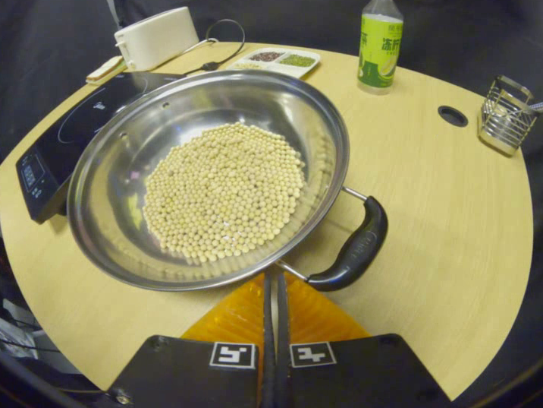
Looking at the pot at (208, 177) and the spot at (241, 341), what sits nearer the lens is the spot at (241, 341).
